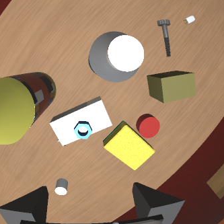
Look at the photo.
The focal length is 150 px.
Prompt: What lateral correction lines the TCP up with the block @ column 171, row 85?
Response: 12.8 centimetres right.

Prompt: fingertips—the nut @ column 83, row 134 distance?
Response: 11.8 centimetres.

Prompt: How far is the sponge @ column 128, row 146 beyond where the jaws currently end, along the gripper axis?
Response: 13.1 centimetres.

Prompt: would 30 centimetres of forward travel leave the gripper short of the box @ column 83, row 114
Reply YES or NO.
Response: NO.

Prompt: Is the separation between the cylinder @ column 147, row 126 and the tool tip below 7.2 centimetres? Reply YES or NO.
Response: NO.

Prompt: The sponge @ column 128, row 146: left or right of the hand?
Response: Right.

